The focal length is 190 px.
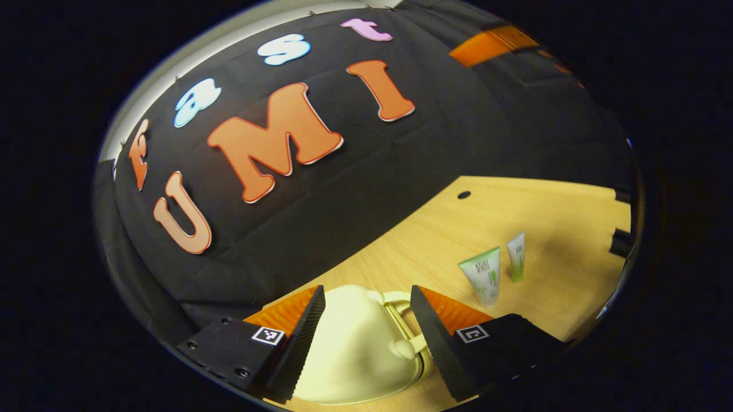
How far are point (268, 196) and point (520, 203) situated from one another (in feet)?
2.234

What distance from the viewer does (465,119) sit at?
1.890ft

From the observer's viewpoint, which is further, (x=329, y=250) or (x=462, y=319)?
(x=329, y=250)

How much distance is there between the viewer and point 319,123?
0.454m

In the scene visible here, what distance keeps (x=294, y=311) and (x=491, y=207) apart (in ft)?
1.644

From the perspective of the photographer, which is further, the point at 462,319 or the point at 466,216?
the point at 466,216

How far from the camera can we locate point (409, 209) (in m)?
0.616

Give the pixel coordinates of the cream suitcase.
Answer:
(355, 349)

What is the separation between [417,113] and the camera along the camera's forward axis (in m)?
0.526

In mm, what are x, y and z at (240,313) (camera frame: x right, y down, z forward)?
(-492, 468, 460)

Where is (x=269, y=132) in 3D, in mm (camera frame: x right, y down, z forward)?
(-270, -240, 415)

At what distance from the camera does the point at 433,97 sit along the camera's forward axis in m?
0.528

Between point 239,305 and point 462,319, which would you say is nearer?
point 462,319

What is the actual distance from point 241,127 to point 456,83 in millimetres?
820

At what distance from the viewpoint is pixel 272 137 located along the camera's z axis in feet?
1.383

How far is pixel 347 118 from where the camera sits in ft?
1.588

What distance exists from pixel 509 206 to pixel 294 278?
2.347 ft

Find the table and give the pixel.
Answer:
(550,212)

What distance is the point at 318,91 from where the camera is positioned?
1.413 ft
